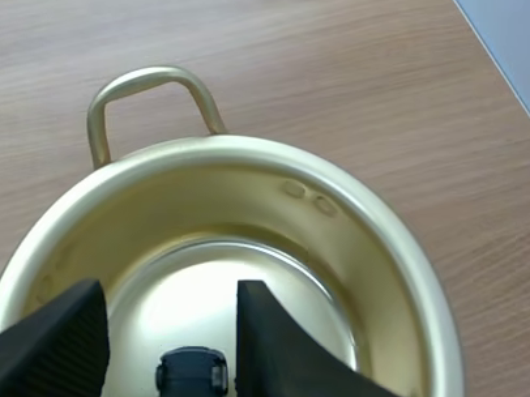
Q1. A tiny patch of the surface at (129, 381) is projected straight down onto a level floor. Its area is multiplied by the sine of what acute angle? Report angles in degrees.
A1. 89°

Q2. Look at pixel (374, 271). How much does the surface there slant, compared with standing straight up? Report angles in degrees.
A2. 33°

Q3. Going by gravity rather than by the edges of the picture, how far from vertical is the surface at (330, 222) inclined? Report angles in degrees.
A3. 28°

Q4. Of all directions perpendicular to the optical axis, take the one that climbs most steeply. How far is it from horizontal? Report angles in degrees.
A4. 24°

